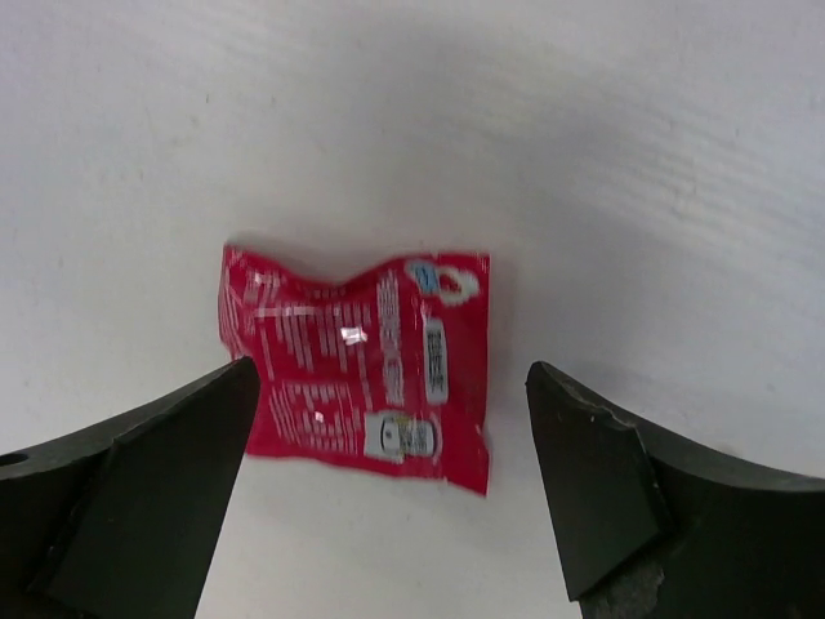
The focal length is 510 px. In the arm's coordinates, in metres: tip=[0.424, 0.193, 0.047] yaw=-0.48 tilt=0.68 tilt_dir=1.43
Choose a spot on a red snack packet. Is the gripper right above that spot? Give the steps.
Red snack packet: at (370, 361)
Going straight down, the gripper lands at: (411, 351)
Gap right in the picture ~ -0.014 m
Gap up in the picture ~ -0.005 m
Picture right, in the arm's axes = (cos(yaw), sin(yaw)) = (cos(-0.48), sin(-0.48)) = (0.887, -0.462)
Picture up, in the arm's axes = (-sin(yaw), cos(yaw)) = (0.462, 0.887)
Move = gap right * picture right + gap up * picture up = -0.014 * (0.887, -0.462) + (-0.005) * (0.462, 0.887) = (-0.015, 0.002) m
Goal = tip + move = (0.424, 0.193) + (-0.015, 0.002) = (0.409, 0.195) m
Distance to move = sqrt((-0.015)**2 + 0.002**2) = 0.015 m
Lined up (within 0.02 m)? 0.015 < 0.02, so yes
